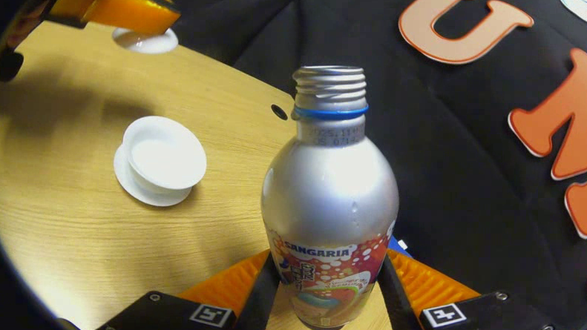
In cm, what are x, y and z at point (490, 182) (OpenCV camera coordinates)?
(30.7, 3.9, 28.0)

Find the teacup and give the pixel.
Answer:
[164, 153]

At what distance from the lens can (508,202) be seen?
25.4cm

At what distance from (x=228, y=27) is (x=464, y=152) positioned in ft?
2.354

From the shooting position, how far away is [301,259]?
9.3cm

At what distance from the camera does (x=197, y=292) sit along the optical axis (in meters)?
0.096

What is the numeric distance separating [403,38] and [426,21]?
0.071 metres

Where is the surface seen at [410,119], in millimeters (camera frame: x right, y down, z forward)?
(212, -92, 386)

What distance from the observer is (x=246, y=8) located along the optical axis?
544 mm

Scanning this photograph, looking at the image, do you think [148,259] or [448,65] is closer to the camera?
[148,259]

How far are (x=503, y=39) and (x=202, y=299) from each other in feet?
1.779

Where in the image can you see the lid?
(145, 39)

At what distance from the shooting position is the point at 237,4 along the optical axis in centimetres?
52.2

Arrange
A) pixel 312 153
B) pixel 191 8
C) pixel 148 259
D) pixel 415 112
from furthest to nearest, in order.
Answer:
pixel 191 8, pixel 415 112, pixel 148 259, pixel 312 153

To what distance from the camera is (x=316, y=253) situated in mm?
88

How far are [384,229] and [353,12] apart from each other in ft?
1.873

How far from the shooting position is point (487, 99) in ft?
0.905

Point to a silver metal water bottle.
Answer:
(329,190)

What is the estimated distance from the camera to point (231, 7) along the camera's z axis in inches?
20.73

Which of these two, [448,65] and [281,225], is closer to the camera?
[281,225]
